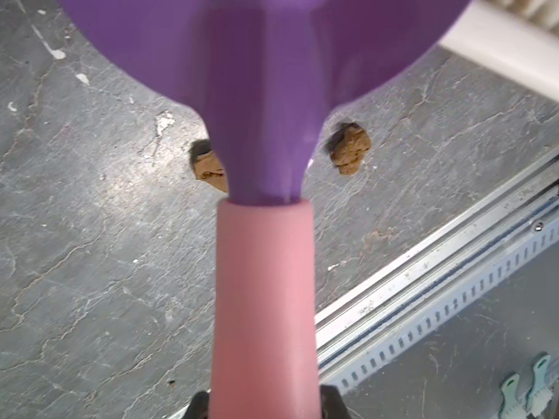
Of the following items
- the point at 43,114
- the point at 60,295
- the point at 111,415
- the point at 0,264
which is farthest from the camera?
the point at 111,415

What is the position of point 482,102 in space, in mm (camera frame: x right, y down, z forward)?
(139, -70, 272)

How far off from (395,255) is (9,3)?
285mm

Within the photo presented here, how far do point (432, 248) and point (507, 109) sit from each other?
0.116m

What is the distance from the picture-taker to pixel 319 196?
0.251 m

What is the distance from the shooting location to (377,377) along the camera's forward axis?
408mm

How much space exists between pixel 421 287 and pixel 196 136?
0.828 ft

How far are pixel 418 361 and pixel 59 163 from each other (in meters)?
0.394

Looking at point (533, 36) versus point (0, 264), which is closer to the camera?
point (533, 36)

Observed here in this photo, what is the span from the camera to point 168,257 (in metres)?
0.226

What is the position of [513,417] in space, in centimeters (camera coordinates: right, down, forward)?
(37.0, 30.7, 64.7)

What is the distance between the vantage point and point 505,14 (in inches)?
2.87

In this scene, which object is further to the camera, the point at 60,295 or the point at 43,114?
the point at 60,295

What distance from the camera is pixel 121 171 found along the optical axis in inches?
7.42

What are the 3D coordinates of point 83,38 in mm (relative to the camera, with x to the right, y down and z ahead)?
(-80, -65, 154)

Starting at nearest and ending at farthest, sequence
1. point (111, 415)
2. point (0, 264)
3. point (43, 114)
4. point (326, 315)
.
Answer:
point (43, 114), point (0, 264), point (111, 415), point (326, 315)

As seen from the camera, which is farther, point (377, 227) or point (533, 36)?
point (377, 227)

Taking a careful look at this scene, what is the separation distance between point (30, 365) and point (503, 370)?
56.4 cm

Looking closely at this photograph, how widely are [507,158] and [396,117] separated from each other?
12.9cm

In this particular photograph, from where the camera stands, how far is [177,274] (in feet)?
0.772

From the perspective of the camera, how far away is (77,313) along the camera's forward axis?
0.220 meters

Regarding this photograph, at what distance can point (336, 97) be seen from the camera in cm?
6.5

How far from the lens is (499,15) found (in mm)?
73
